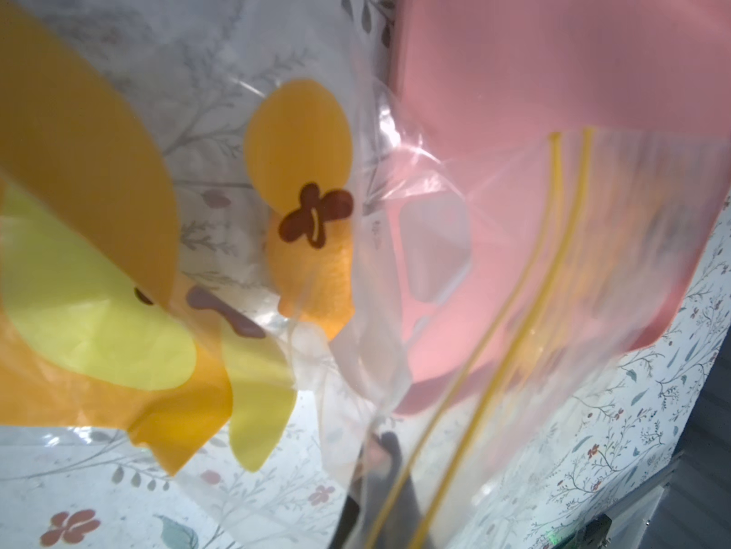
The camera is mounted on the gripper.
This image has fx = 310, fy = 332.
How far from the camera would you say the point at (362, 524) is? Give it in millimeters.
It's roughly 63 millimeters from the lens.
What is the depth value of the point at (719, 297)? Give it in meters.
Roughly 0.327 meters from the viewpoint.
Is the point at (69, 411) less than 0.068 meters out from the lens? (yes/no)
No
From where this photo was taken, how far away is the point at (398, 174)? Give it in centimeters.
Close to 12.3 centimeters.
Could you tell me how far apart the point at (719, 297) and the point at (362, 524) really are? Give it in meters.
I get 0.479 meters.
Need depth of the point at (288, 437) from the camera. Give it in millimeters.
Its depth is about 148 millimeters.
